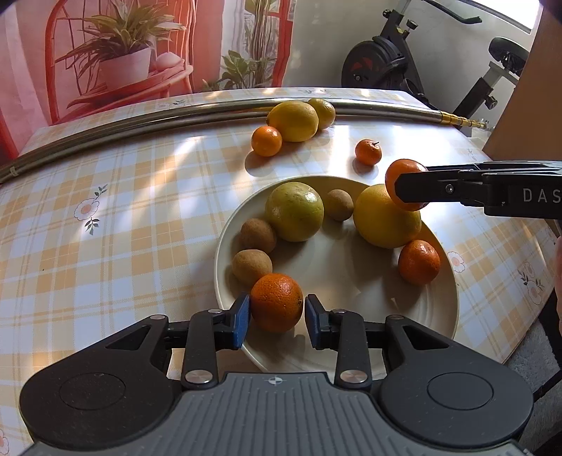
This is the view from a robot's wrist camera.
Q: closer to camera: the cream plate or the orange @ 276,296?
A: the orange
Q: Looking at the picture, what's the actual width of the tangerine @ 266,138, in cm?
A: 3.5 cm
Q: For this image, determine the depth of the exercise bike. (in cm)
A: 100.9 cm
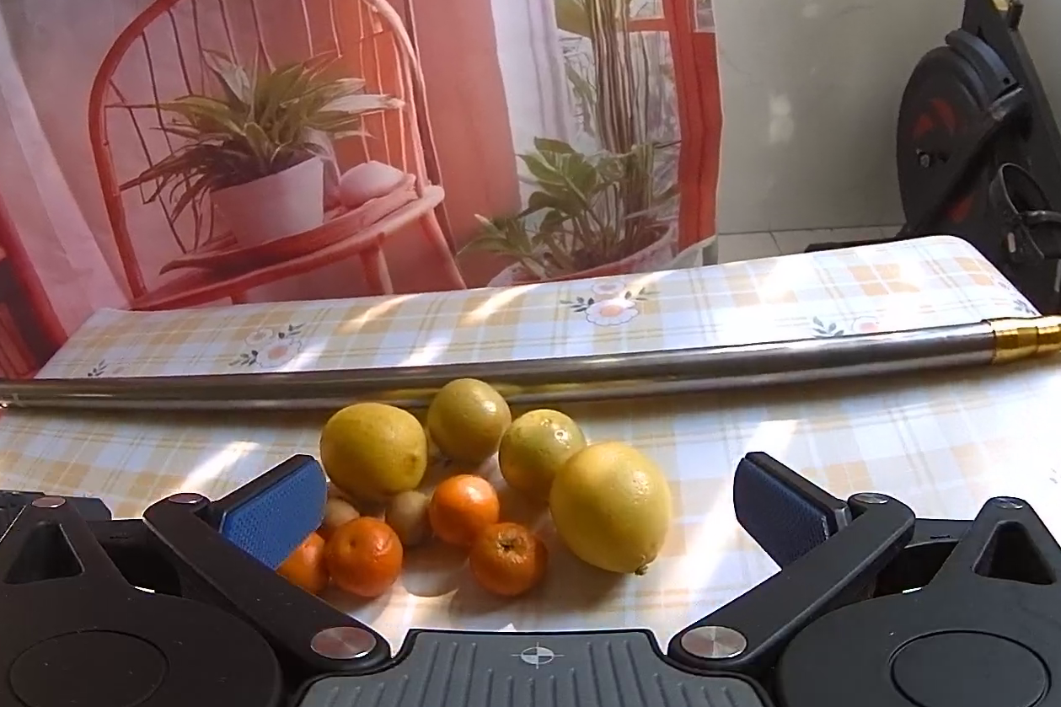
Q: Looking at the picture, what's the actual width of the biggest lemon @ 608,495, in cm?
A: 5.8 cm
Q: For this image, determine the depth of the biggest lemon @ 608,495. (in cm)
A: 26.7 cm
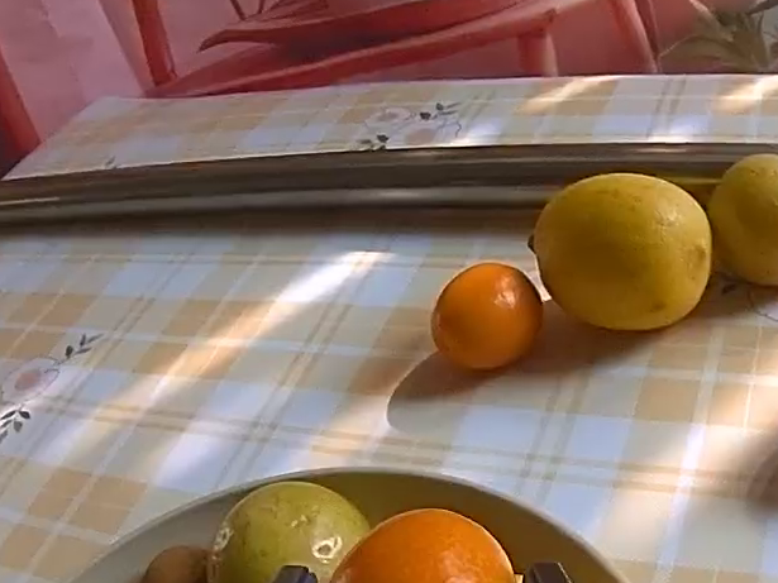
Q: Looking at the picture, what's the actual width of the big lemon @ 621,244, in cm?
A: 6.1 cm
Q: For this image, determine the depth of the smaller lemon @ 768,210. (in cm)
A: 30.8 cm
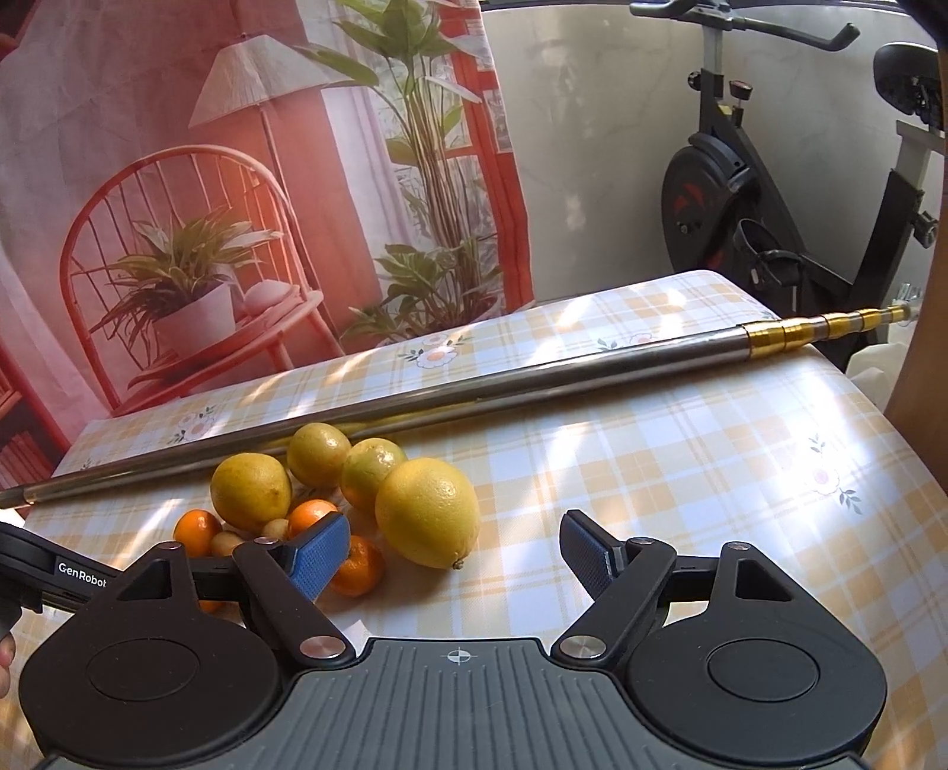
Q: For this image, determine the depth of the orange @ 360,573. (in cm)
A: 22.7 cm
